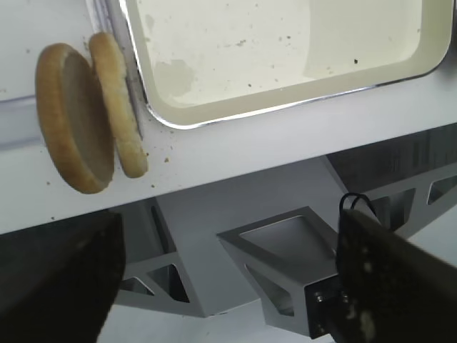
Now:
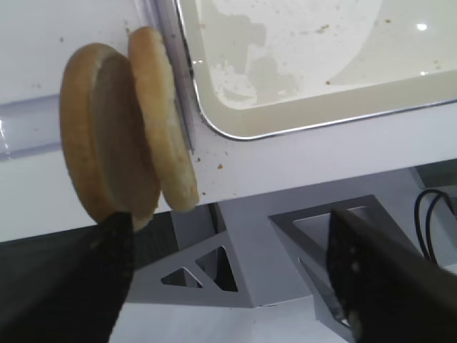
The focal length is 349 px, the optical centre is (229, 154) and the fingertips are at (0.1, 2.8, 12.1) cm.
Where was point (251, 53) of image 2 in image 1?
[187, 61]
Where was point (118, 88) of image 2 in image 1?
[79, 78]
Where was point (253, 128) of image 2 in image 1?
[193, 119]
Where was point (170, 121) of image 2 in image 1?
[122, 89]
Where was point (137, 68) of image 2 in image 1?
[97, 55]
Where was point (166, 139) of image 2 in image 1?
[120, 101]
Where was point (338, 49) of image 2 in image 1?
[254, 58]
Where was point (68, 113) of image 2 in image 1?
[43, 84]
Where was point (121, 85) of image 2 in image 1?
[81, 78]
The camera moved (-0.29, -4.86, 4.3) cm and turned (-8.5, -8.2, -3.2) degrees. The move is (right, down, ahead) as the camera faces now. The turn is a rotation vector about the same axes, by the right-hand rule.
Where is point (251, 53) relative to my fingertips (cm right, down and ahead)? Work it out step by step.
In image 1: (187, 61)
Lens distortion: small
With the camera's turn undone = (187, 61) rotated by (8.5, 8.2, 3.2) degrees = (243, 3)
Parallax in y = 3 − 53 = -50 px
Pixels from centre = 3 − 154 = -151 px
Depth = (focal length × move down − pixels from centre × move ahead) ÷ parallax = (349 × (-4.86) − (-151) × 4.3) ÷ (-50) = (-1696.14 − (-649.3)) ÷ (-50) = -1046.84 ÷ (-50) = 20.9 cm
Right of the camera = (x − centre x) × depth ÷ focal length = (251 − 229) × 20.9 ÷ 349 = 1.3 cm
Down from the camera = (y − centre y) × depth ÷ focal length = (53 − 154) × 20.9 ÷ 349 = -6.0 cm
From the fingertips = (right, down, depth) − fingertips = (1.3, -6.0, 20.9) − (0.1, 2.8, 12.1) = (1.2, -8.8, 8.8) cm
Between the fingers? no
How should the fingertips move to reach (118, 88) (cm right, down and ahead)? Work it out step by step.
In image 1: (79, 78)
Lens distortion: small
With the camera's turn undone = (79, 78) rotated by (8.5, 8.2, 3.2) degrees = (136, 20)
Parallax in y = 20 − 88 = -68 px
Pixels from centre = 20 − 154 = -134 px
Depth = (focal length × move down − pixels from centre × move ahead) ÷ parallax = (349 × (-4.86) − (-134) × 4.3) ÷ (-68) = (-1696.14 − (-576.2)) ÷ (-68) = -1119.94 ÷ (-68) = 16.5 cm
Right of the camera = (x − centre x) × depth ÷ focal length = (118 − 229) × 16.5 ÷ 349 = -5.2 cm
Down from the camera = (y − centre y) × depth ÷ focal length = (88 − 154) × 16.5 ÷ 349 = -3.1 cm
From the fingertips = (right, down, depth) − fingertips = (-5.2, -3.1, 16.5) − (0.1, 2.8, 12.1) = (-5.3, -5.9, 4.4) cm
Between the fingers? no
